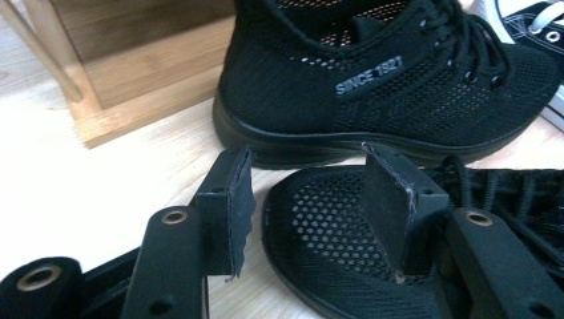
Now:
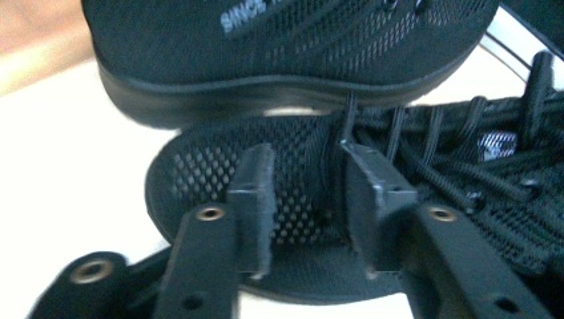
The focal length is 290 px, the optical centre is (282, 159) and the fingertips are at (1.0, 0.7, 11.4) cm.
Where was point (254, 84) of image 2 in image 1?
[348, 138]
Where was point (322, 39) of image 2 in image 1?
[412, 105]
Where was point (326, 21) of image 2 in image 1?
[418, 91]
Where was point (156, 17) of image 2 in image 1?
[285, 82]
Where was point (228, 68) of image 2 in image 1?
[331, 124]
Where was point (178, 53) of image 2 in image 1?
[294, 109]
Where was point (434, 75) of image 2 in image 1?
[499, 139]
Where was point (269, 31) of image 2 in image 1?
[371, 97]
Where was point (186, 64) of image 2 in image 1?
[298, 118]
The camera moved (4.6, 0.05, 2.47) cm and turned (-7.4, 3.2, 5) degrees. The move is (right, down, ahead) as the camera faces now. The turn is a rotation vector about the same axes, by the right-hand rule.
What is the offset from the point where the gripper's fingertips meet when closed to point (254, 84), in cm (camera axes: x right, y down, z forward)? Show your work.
Same point in image 1: (348, 138)
Lens distortion: small
Corrected for the turn = (348, 138) rotated by (7.4, -3.2, -5) degrees = (329, 95)
Disparity in x = 329 - 254 = 75 px
Pixels from centre = 329 - 282 = 47 px
Depth = (focal length * move right - pixels from centre * move ahead) / disparity = (290 * 4.6 - 47 * 2.47) / 75 = (1334 - 116.09) / 75 = 1217.91 / 75 = 16.2 cm
Right of the camera = (x - centre x) * depth / focal length = (254 - 282) * 16.2 / 290 = -1.6 cm
Down from the camera = (y - centre y) * depth / focal length = (84 - 159) * 16.2 / 290 = -4.2 cm
From the fingertips = (right, down, depth) - fingertips = (-1.6, -4.2, 16.2) - (1.0, 0.7, 11.4) = (-2.6, -4.9, 4.8) cm
Between the fingers? no
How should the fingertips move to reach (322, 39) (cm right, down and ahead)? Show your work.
Same point in image 1: (412, 105)
Lens distortion: small
Corrected for the turn = (412, 105) rotated by (7.4, -3.2, -5) degrees = (390, 56)
Disparity in x = 390 - 322 = 68 px
Pixels from centre = 390 - 282 = 108 px
Depth = (focal length * move right - pixels from centre * move ahead) / disparity = (290 * 4.6 - 108 * 2.47) / 68 = (1334 - 266.76) / 68 = 1067.24 / 68 = 15.7 cm
Right of the camera = (x - centre x) * depth / focal length = (322 - 282) * 15.7 / 290 = 2.2 cm
Down from the camera = (y - centre y) * depth / focal length = (39 - 159) * 15.7 / 290 = -6.5 cm
From the fingertips = (right, down, depth) - fingertips = (2.2, -6.5, 15.7) - (1.0, 0.7, 11.4) = (1.2, -7.2, 4.3) cm
Between the fingers? no
